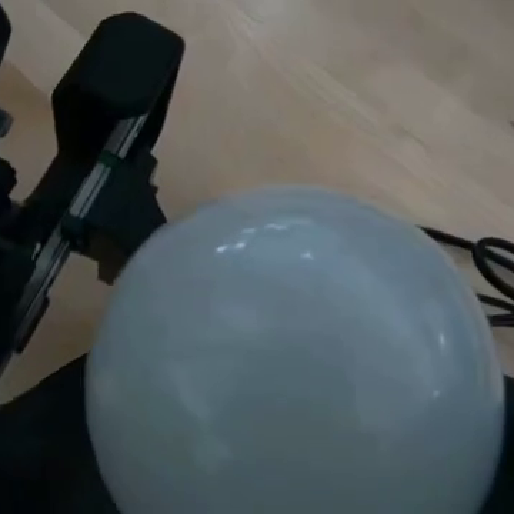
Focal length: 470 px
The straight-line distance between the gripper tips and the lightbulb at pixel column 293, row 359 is 45 millimetres.
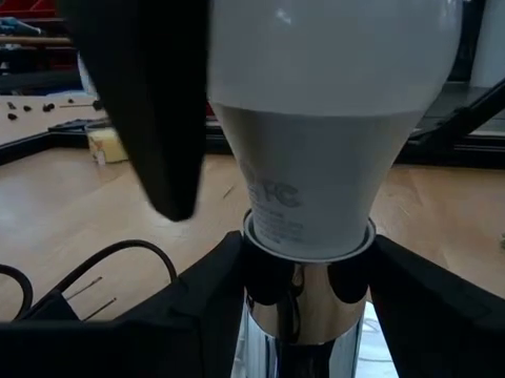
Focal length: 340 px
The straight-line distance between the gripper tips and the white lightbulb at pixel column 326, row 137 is 54 millimetres.
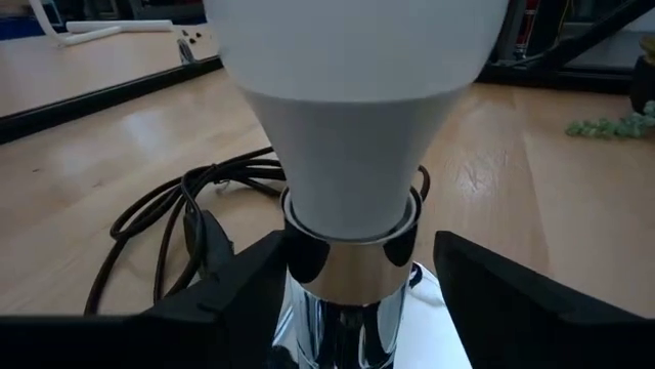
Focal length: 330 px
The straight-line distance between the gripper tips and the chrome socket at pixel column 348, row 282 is 23 millimetres.
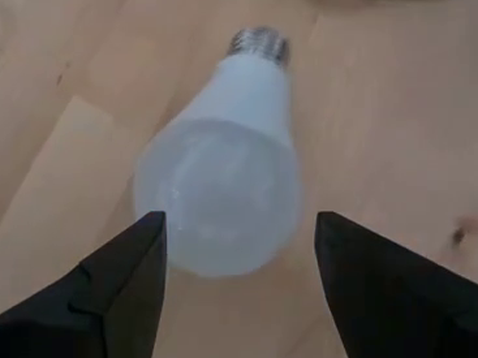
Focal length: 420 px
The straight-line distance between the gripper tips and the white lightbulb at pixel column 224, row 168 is 21 millimetres.
